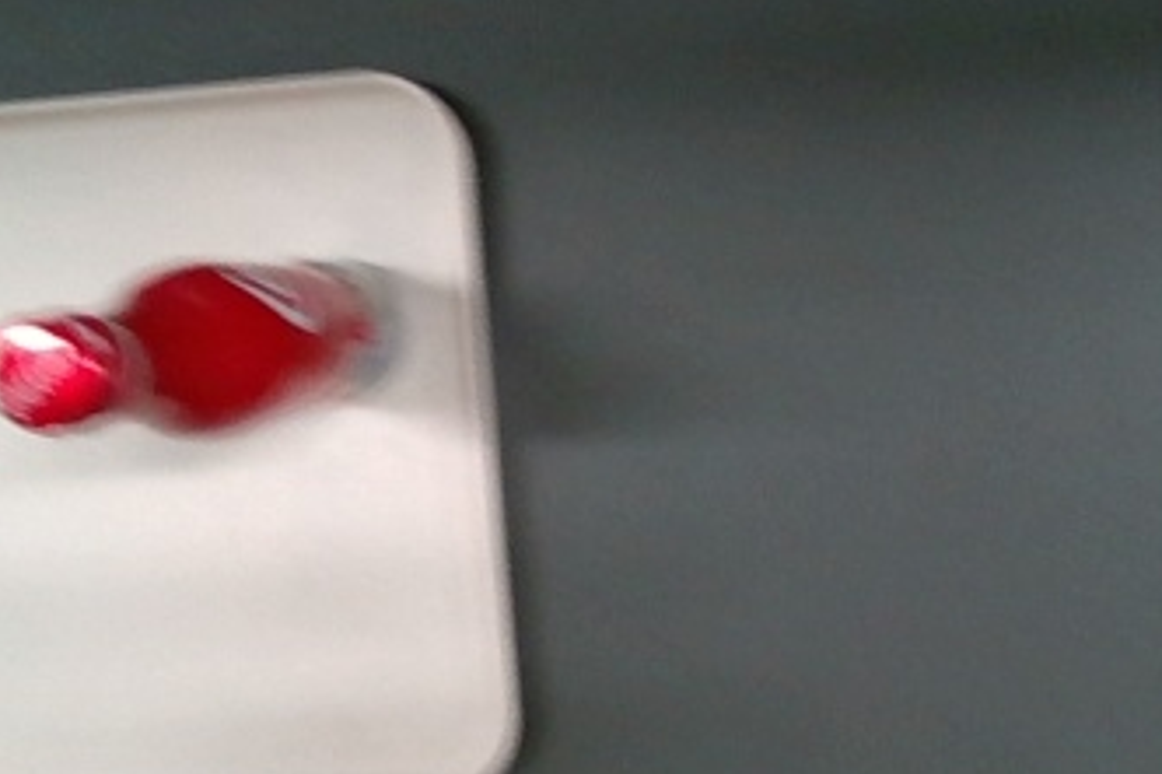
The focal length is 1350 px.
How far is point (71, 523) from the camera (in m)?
0.50
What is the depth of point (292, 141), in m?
0.48
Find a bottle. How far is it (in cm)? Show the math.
Location: (208, 348)
Endpoints: (182, 267), (182, 429)
Span in the image = 429 - 267 = 162 px
True span ≈ 4.4 cm
Distance = focal length · true span / span in the image = 1350 · 4.4 / 162 = 36.7 cm
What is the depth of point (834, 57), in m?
0.47
